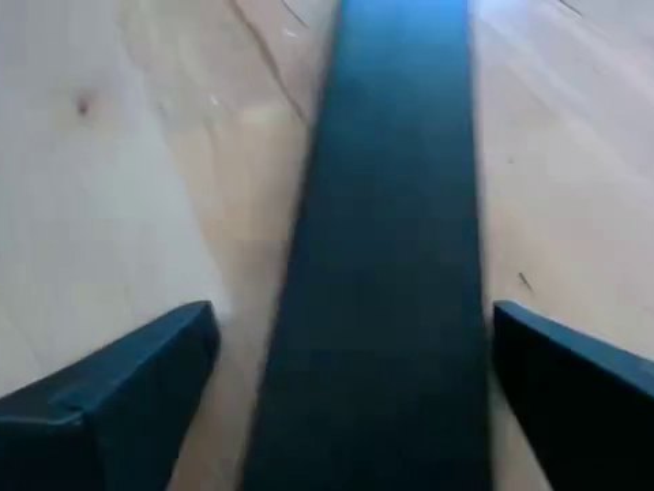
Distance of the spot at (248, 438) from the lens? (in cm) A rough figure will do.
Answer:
9 centimetres
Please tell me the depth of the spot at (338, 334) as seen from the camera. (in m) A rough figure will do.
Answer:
0.10 metres
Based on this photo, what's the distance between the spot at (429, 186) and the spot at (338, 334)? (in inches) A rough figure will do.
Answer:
2 inches
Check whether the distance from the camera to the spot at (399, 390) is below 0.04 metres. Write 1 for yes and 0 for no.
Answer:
0
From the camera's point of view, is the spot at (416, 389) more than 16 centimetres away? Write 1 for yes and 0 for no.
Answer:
0
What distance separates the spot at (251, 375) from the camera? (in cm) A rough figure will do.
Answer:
9 centimetres
